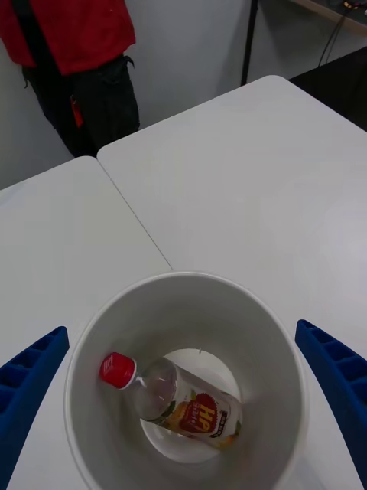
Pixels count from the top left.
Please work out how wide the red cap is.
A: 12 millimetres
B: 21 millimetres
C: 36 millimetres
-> C
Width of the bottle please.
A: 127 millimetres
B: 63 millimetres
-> B
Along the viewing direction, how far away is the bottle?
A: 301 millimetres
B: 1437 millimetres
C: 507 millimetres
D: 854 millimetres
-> A
